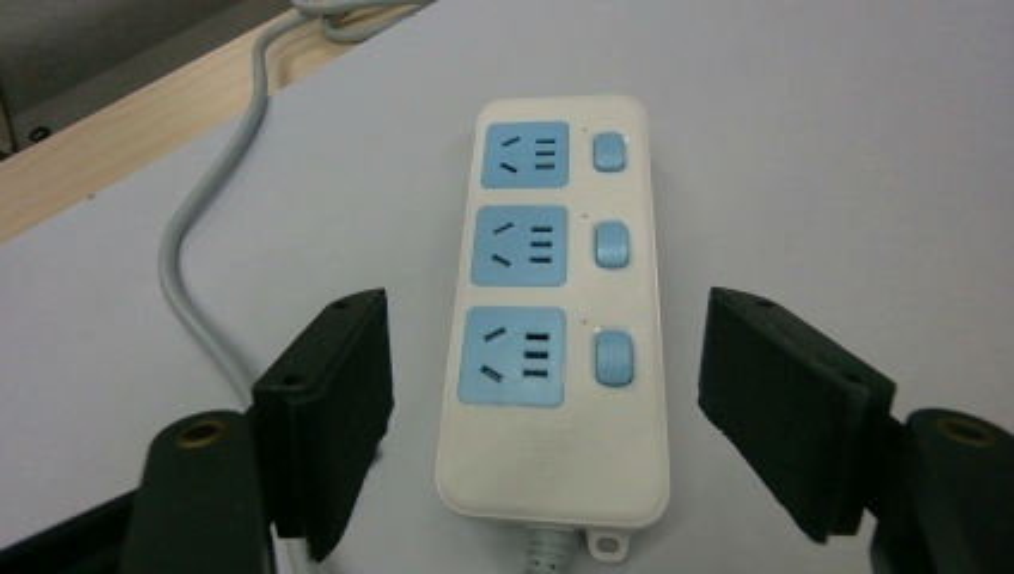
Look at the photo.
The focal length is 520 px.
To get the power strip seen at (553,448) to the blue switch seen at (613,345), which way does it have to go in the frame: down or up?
up

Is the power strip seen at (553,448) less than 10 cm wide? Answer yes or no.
yes

